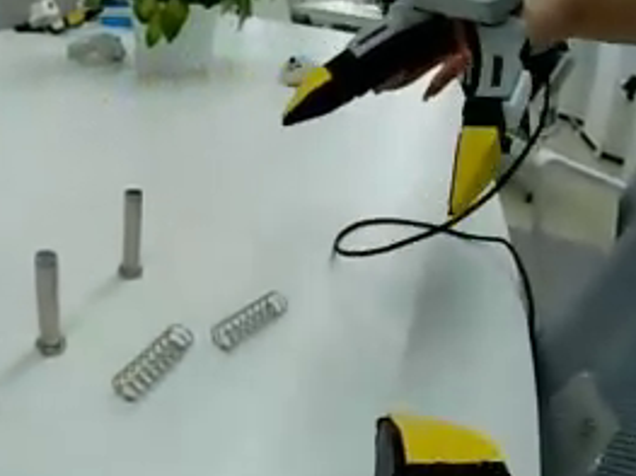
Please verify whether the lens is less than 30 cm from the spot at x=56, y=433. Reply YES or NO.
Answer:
YES.
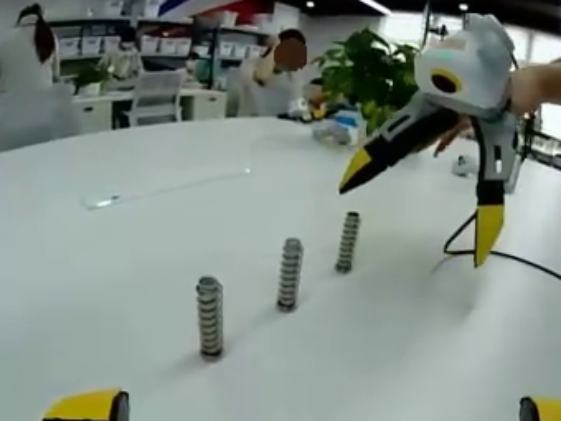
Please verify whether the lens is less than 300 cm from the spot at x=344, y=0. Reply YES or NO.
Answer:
NO.
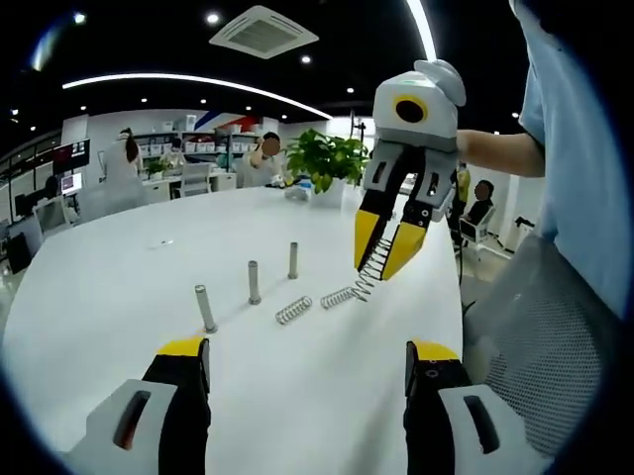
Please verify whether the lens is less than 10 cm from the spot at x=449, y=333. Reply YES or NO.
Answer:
NO.
